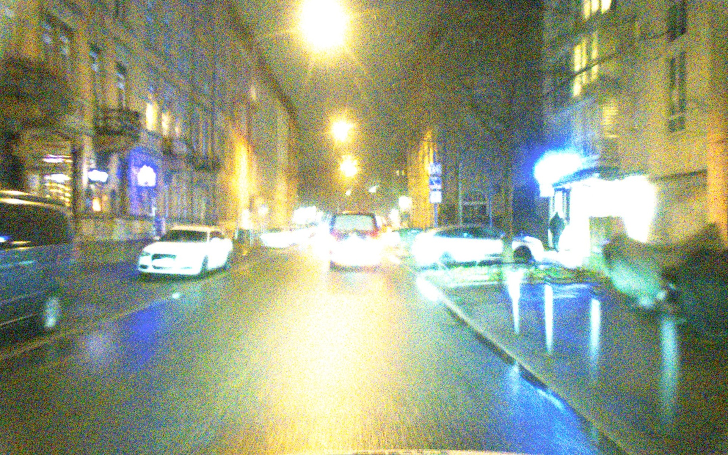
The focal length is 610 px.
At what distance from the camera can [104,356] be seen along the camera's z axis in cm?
734

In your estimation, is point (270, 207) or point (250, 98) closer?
point (250, 98)

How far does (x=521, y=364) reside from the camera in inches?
350

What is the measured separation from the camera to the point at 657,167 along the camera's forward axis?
20.3m

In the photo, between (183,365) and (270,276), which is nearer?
(183,365)

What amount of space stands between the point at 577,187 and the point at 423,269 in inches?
407

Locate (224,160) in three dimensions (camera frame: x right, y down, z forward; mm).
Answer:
(-10132, -4213, 42604)

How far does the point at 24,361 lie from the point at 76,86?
1539 centimetres

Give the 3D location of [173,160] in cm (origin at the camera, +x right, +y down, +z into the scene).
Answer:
(-934, -286, 2908)

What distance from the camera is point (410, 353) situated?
7.60 meters

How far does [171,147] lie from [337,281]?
55.0 ft

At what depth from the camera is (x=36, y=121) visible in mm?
15720

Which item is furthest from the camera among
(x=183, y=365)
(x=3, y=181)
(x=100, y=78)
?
(x=100, y=78)

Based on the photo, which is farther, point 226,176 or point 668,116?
point 226,176

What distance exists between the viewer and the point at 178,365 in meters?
6.90

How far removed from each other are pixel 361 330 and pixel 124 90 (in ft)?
64.0

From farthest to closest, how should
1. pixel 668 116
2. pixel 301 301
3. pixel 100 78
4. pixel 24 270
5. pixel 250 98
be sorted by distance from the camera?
pixel 250 98
pixel 100 78
pixel 668 116
pixel 301 301
pixel 24 270

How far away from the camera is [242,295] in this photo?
13.7 m

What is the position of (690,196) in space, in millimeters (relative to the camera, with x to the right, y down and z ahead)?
(10793, -867, 20602)

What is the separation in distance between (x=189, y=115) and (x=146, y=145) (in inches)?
305

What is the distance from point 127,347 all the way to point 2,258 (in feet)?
6.11

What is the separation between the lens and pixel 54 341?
8.37 meters

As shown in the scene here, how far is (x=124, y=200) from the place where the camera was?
24.7 metres
